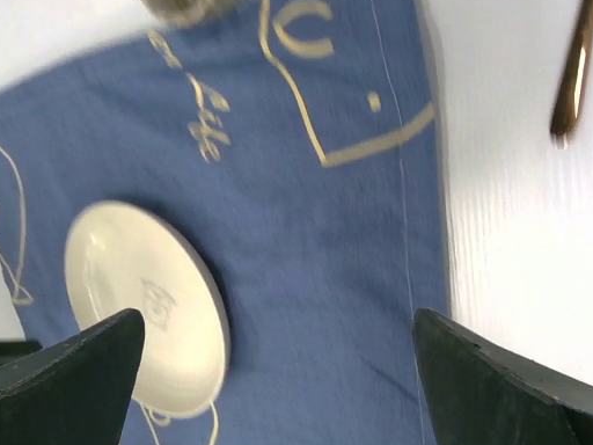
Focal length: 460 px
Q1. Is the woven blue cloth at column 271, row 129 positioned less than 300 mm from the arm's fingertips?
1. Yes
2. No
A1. 1

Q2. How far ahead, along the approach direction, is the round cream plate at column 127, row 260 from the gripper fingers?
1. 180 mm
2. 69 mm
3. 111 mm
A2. 1

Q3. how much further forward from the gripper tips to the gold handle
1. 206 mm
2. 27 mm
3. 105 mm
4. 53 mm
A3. 3

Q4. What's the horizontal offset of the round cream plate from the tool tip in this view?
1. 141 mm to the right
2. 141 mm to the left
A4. 2

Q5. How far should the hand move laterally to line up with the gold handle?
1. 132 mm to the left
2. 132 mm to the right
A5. 2

